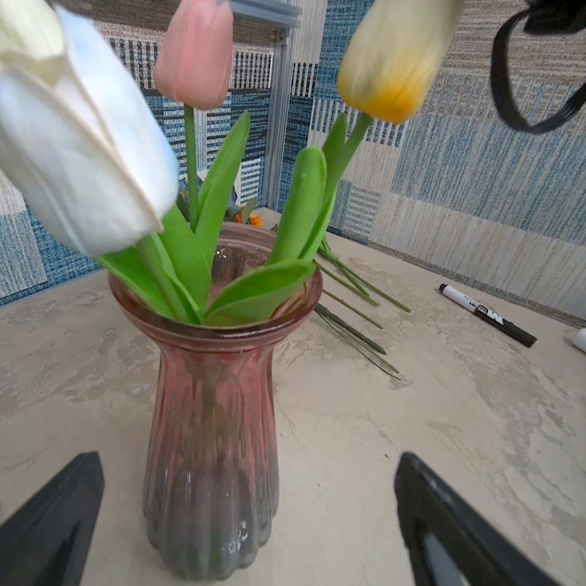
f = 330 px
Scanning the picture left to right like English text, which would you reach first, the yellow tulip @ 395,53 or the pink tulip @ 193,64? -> the pink tulip
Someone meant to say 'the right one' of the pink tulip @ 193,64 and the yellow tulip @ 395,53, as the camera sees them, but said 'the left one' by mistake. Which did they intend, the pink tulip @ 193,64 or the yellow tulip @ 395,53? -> the yellow tulip
